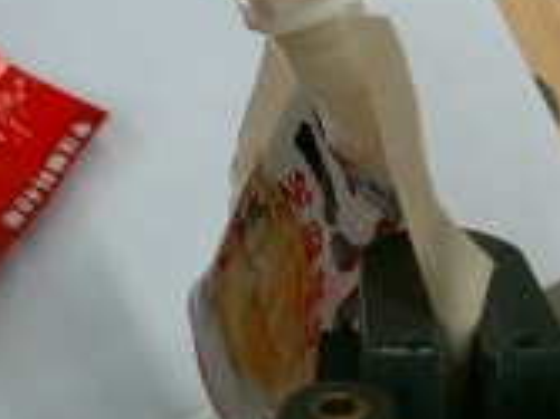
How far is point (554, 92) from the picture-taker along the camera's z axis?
0.457m

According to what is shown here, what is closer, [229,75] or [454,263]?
[454,263]

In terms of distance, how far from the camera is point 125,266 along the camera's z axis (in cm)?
33.4

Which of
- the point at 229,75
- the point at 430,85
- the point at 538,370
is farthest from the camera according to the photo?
the point at 430,85

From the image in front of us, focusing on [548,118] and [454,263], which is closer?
[454,263]

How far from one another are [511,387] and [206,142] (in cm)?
29.7

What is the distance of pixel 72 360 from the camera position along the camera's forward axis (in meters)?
0.317

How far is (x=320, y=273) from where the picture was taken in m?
0.133

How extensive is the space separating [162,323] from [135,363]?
21 millimetres

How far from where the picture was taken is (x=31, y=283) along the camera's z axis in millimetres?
321

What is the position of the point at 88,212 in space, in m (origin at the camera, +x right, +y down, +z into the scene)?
(-0.083, 0.002, 0.336)

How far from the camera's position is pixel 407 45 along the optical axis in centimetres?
41.0

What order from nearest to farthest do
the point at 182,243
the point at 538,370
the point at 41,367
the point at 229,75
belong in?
the point at 538,370 < the point at 41,367 < the point at 182,243 < the point at 229,75

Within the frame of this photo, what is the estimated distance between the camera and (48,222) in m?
0.330

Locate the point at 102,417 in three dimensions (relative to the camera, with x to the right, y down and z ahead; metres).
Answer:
(-0.073, 0.088, 0.313)

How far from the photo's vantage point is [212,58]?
0.374 m

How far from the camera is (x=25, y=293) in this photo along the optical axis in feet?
1.048

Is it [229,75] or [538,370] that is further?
[229,75]

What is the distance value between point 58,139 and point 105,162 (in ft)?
0.086

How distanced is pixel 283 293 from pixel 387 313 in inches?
2.92

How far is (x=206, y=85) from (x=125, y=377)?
14.5 centimetres

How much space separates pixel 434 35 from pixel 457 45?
16mm

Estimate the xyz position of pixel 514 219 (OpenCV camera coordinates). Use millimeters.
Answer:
(133, 6, 398)
